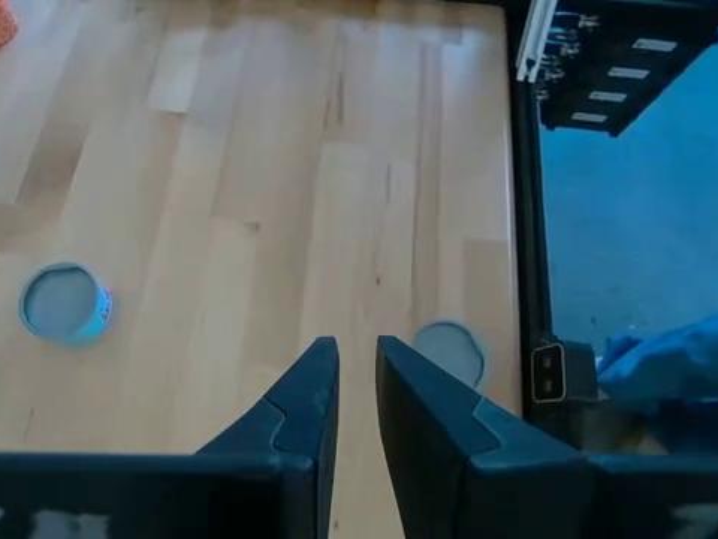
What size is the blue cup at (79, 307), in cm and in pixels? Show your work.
True size ~ 7.1 cm
Opposite edges: (25, 289), (110, 318)
Apparent size = sqrt((110 - 25)**2 + (318 - 289)**2) = 90 px
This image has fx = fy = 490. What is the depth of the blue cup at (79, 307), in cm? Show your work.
Depth = focal length * true size / apparent size = 490 * 7.1 / 90 = 38.7 cm
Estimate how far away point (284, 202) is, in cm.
46.3
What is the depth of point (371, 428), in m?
0.393
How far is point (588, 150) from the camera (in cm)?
145.0
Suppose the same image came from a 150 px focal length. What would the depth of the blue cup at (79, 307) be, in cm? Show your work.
Depth = focal length * true size / apparent size = 150 * 7.1 / 90 = 11.8 cm
